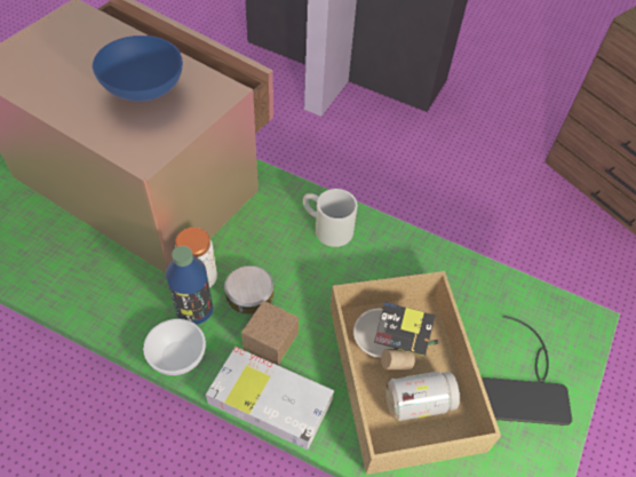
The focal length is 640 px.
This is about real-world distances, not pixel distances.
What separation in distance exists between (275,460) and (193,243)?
2.553 feet

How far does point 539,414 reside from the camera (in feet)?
3.391

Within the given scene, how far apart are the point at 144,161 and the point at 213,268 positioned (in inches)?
9.13

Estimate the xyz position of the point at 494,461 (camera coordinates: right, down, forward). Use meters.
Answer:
(0.280, 0.353, 0.993)

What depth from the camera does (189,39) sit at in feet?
3.968

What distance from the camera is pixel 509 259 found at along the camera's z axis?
2.024m

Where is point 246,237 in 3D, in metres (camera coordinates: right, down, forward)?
(-0.136, -0.002, 1.234)

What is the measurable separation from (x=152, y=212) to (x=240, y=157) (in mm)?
219

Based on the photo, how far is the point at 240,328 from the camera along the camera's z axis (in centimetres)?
111.6

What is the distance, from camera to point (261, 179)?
1.324 metres

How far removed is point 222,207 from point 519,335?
1.943 ft

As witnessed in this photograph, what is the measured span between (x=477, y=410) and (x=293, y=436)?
29.8 cm

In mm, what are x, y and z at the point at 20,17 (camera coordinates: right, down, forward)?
(-1165, -862, 2617)

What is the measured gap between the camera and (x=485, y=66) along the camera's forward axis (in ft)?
8.492

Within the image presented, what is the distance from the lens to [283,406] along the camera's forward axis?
99.4cm

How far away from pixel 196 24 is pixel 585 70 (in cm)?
159.0

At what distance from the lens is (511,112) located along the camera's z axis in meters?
2.435

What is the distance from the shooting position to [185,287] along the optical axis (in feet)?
3.355
